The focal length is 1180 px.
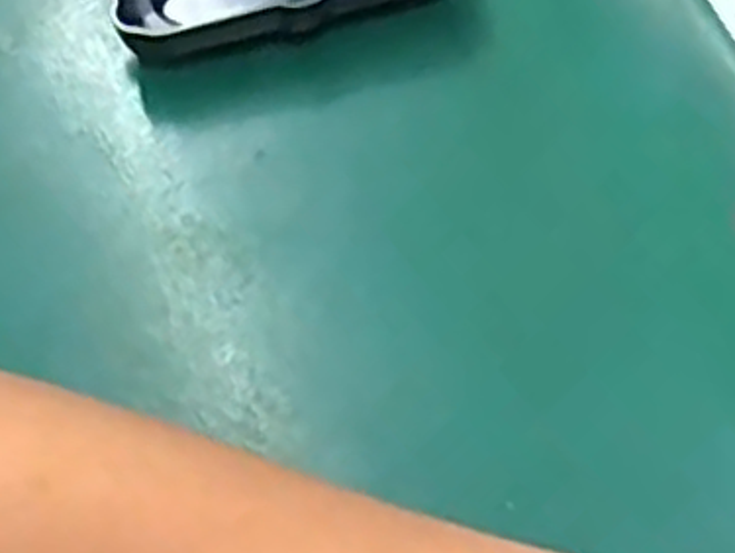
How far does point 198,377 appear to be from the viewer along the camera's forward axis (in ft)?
1.067

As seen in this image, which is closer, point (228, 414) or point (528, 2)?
point (228, 414)

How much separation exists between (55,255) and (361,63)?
11.0cm

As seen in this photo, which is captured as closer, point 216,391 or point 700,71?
point 216,391

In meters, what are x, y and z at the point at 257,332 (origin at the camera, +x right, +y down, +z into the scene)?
(-0.031, 0.016, 0.330)

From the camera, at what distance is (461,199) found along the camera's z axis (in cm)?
34.1

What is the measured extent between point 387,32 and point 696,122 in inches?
3.86

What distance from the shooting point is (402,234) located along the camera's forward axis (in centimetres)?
33.9

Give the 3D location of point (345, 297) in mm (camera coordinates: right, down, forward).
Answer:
(-6, 6, 333)

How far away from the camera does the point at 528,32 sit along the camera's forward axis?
1.195ft

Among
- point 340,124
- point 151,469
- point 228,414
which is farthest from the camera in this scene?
point 340,124

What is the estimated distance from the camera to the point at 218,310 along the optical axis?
332 mm

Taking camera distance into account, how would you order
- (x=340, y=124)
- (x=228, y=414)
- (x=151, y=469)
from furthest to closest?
(x=340, y=124), (x=228, y=414), (x=151, y=469)

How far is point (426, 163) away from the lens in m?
0.347

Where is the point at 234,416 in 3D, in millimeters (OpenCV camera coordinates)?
(-36, 38, 321)

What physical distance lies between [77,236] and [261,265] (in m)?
0.054

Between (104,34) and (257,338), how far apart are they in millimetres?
115

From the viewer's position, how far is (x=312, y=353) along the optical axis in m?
0.328

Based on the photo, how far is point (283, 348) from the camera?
329 millimetres

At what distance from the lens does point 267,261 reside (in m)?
0.339
